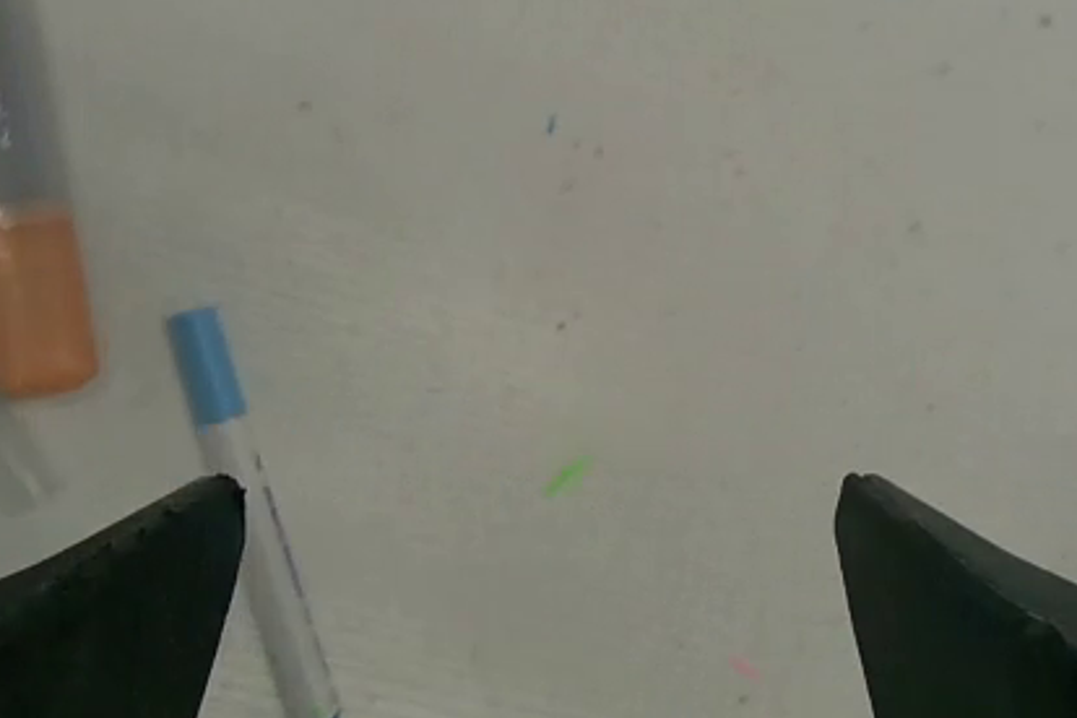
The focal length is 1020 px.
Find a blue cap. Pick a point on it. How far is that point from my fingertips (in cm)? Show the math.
Where the fingertips would meet: at (543, 485), depth ≈ 14.8 cm
Blue cap: at (199, 334), depth ≈ 26.5 cm
Forward = object depth - fingertip depth = 26.5 - 14.8 = 11.7 cm
Right of the fingertips ≈ -9.7 cm
Down from the fingertips ≈ -2.0 cm
Straight-line distance = √(forward² + right² + down²) = √(11.7² + (-9.7)² + (-2.0)²) = 15.3 cm
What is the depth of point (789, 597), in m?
0.36
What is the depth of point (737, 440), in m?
0.35
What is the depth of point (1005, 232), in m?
0.42
